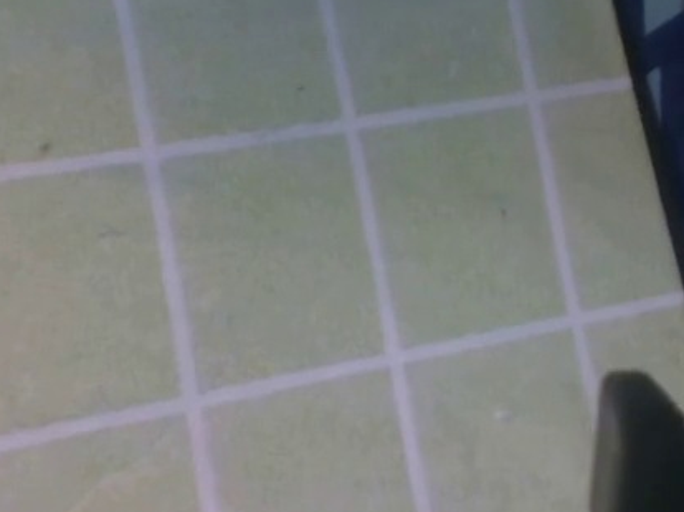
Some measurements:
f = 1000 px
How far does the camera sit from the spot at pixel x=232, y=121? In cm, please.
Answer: 19 centimetres
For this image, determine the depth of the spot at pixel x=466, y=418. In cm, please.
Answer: 20 centimetres
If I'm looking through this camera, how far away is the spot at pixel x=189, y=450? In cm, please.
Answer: 18 centimetres
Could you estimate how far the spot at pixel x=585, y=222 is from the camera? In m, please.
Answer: 0.21 metres
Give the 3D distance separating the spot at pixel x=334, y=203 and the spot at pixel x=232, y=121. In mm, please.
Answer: 25 millimetres
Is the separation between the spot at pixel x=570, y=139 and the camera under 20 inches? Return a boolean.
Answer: true
